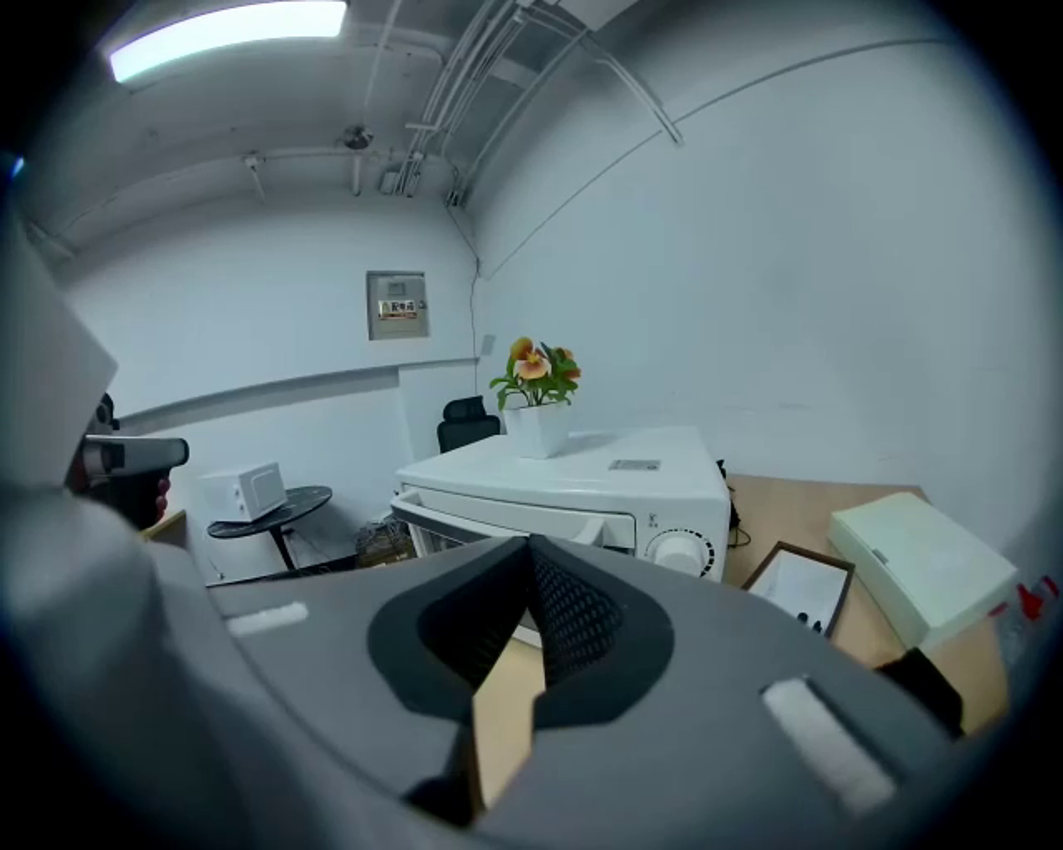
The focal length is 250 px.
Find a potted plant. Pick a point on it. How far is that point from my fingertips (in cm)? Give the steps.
Where the fingertips would meet: at (518, 533), depth ≈ 10.7 cm
Potted plant: at (540, 376), depth ≈ 29.3 cm
Forward = object depth - fingertip depth = 29.3 - 10.7 = 18.6 cm
Right of the fingertips ≈ 1.5 cm
Down from the fingertips ≈ -10.0 cm
Total distance = √(forward² + right² + down²) = √(18.6² + 1.5² + (-10.0)²) = 21.2 cm
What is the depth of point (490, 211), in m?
1.66
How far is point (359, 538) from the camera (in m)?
1.47
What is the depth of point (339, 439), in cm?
152.0
